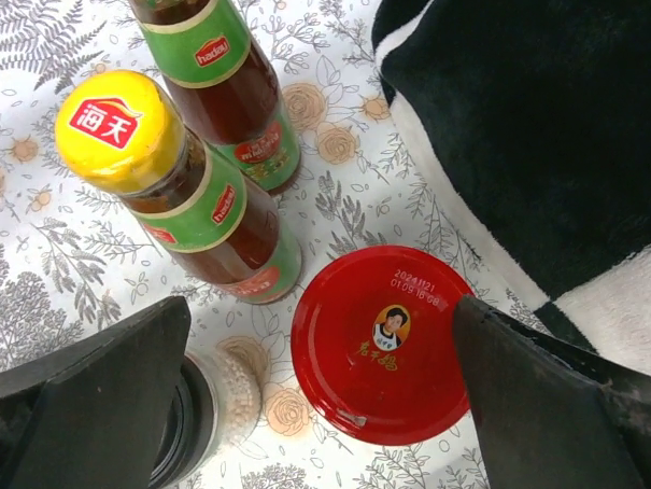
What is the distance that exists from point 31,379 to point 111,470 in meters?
0.029

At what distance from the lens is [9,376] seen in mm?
84

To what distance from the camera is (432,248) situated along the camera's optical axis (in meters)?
0.297

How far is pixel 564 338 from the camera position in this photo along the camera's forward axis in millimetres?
234

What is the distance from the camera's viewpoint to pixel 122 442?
10.1cm

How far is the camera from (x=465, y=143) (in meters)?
0.209

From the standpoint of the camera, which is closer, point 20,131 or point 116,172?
point 116,172

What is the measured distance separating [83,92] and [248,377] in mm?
189

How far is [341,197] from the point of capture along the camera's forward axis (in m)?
0.311

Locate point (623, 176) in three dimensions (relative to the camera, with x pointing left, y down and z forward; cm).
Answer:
(-9.5, -2.2, 14.8)

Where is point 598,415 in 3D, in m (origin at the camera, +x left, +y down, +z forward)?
(-0.041, 0.026, 0.070)

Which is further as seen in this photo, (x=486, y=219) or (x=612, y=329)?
(x=486, y=219)

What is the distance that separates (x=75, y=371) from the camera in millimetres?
85

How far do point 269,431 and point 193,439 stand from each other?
0.107 metres

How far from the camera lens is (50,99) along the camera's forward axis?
0.354m

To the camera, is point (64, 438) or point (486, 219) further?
point (486, 219)

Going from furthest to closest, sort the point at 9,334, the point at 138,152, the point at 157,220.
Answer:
the point at 9,334
the point at 157,220
the point at 138,152

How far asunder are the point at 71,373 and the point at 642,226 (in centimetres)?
16.4

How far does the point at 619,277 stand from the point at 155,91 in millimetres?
164

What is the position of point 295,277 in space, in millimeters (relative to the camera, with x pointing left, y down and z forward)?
(18, 19, 272)

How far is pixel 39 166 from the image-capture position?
340 millimetres

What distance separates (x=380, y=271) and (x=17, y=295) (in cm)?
28.2

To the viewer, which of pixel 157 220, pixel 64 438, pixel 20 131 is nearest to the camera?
pixel 64 438
